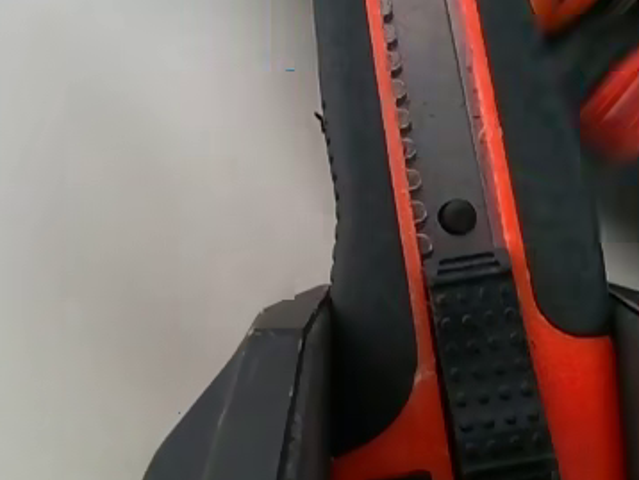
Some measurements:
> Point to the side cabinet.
No side cabinet visible
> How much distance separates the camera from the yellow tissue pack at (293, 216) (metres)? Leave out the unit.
Not in the image
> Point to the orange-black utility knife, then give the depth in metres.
(447, 113), 0.095 meters
